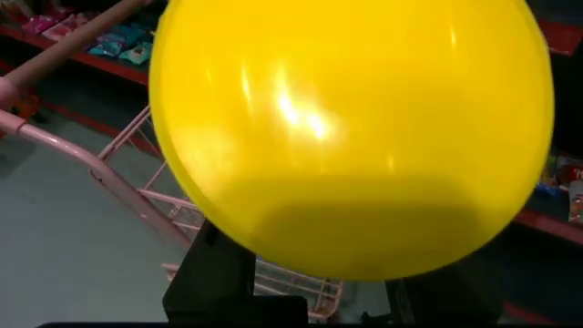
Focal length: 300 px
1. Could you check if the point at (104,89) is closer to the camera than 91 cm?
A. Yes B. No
B. No
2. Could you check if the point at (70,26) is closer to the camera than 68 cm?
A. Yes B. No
B. No
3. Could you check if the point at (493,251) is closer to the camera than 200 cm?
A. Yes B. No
A. Yes
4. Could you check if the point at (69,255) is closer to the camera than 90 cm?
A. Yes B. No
B. No
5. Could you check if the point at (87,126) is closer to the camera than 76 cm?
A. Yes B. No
B. No
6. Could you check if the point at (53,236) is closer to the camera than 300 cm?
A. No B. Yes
B. Yes
